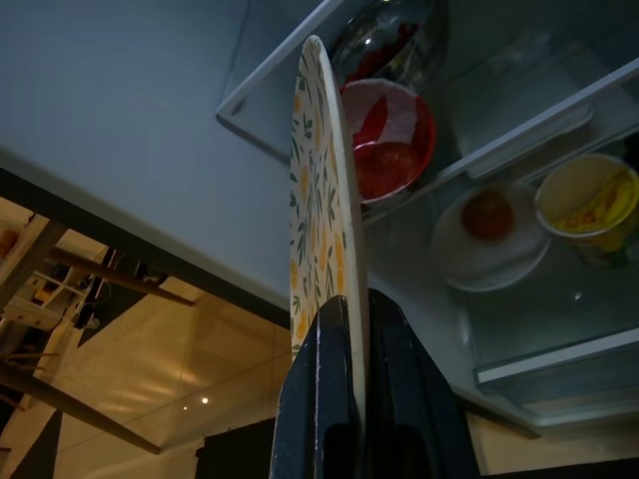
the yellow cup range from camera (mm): 393
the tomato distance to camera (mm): 519
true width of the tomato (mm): 62
